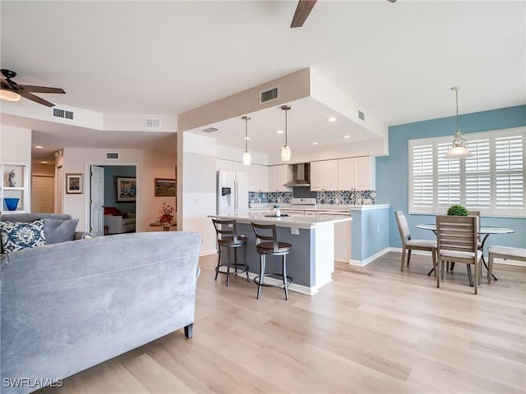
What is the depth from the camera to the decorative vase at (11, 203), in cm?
458.6
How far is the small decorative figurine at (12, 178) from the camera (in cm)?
475.4
